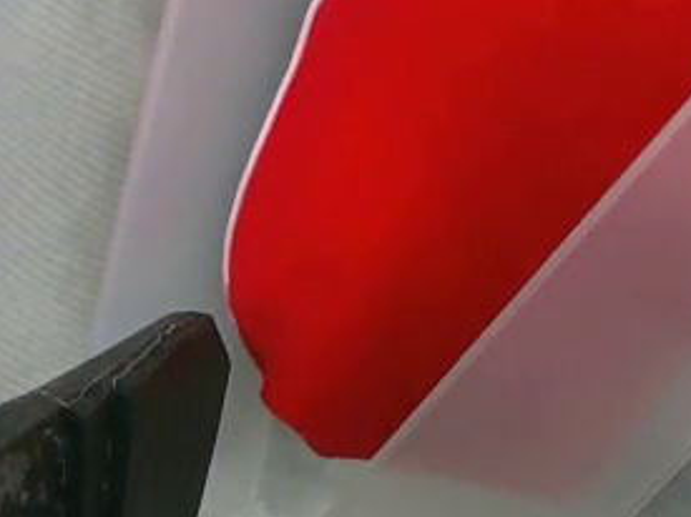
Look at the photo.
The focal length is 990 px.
Q: How far into the scene is the spot at pixel 566,500, counting from the camera?
A: 16 cm.
Q: Which is at a greater distance from the camera, the spot at pixel 292,437 or the spot at pixel 212,437?
A: The spot at pixel 292,437.
Q: Now determine: the spot at pixel 207,503 or the spot at pixel 664,445, which is farther from the camera?
A: The spot at pixel 207,503.
Q: Quick one: depth of the spot at pixel 199,458?
A: 14 cm.
Q: distance from camera to the spot at pixel 76,36?
A: 17 cm.
